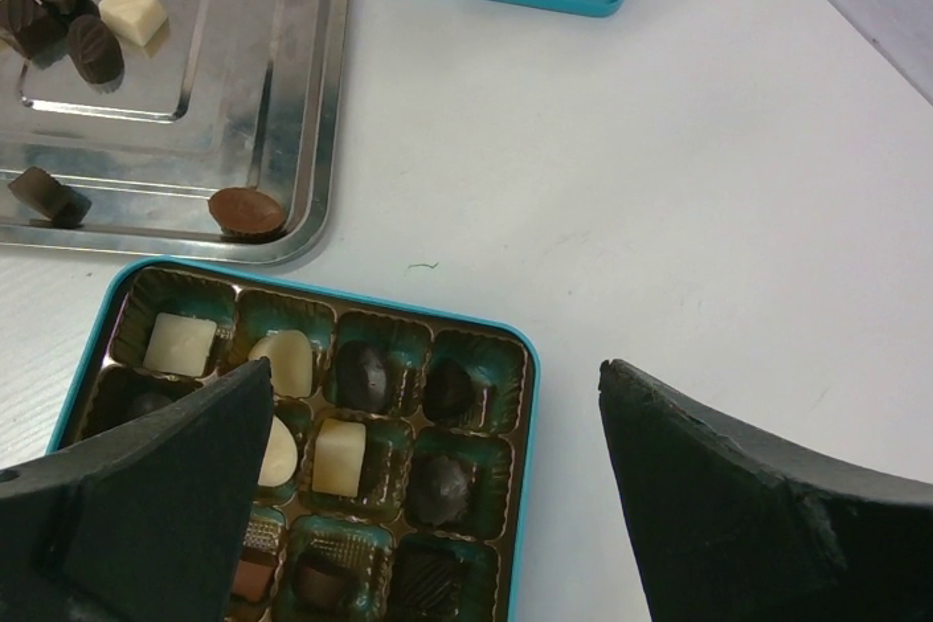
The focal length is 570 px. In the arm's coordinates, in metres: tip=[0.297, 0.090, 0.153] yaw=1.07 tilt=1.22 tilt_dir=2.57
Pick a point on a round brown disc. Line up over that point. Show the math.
Round brown disc: pixel (246, 211)
Going straight down, the gripper lands at: (394, 423)
Error right in the picture: about -0.077 m
Error up in the picture: about 0.109 m
Picture right, in the arm's axes = (cos(yaw), sin(yaw)) = (cos(1.07), sin(1.07)) = (0.480, 0.877)
Picture up, in the arm's axes = (-sin(yaw), cos(yaw)) = (-0.877, 0.480)
Move = error right * picture right + error up * picture up = -0.077 * (0.480, 0.877) + 0.109 * (-0.877, 0.480) = (-0.133, -0.015) m
Goal = tip + move = (0.297, 0.090) + (-0.133, -0.015) = (0.164, 0.075) m
Length of the move = sqrt((-0.133)^2 + (-0.015)^2) = 0.134 m
Already lined up (within 0.02 m)? 0.134 >= 0.02, so no
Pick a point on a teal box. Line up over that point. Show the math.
Teal box: pixel (395, 545)
Going straight down, the gripper lands at: (394, 423)
Error right in the picture: about 0.002 m
Error up in the picture: about -0.050 m
Picture right, in the arm's axes = (cos(yaw), sin(yaw)) = (cos(1.07), sin(1.07)) = (0.480, 0.877)
Picture up, in the arm's axes = (-sin(yaw), cos(yaw)) = (-0.877, 0.480)
Move = error right * picture right + error up * picture up = 0.002 * (0.480, 0.877) + (-0.050) * (-0.877, 0.480) = (0.045, -0.022) m
Goal = tip + move = (0.297, 0.090) + (0.045, -0.022) = (0.342, 0.068) m
Length of the move = sqrt(0.045^2 + (-0.022)^2) = 0.050 m
Already lined up (within 0.02 m)? 0.050 >= 0.02, so no
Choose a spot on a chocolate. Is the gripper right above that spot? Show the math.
Chocolate: pixel (94, 45)
Going straight down, the gripper lands at: (394, 423)
Error right in the picture: about -0.167 m
Error up in the picture: about 0.203 m
Picture right, in the arm's axes = (cos(yaw), sin(yaw)) = (cos(1.07), sin(1.07)) = (0.480, 0.877)
Picture up, in the arm's axes = (-sin(yaw), cos(yaw)) = (-0.877, 0.480)
Move = error right * picture right + error up * picture up = -0.167 * (0.480, 0.877) + 0.203 * (-0.877, 0.480) = (-0.258, -0.049) m
Goal = tip + move = (0.297, 0.090) + (-0.258, -0.049) = (0.039, 0.041) m
Length of the move = sqrt((-0.258)^2 + (-0.049)^2) = 0.263 m
Lined up (within 0.02 m)? 0.263 >= 0.02, so no
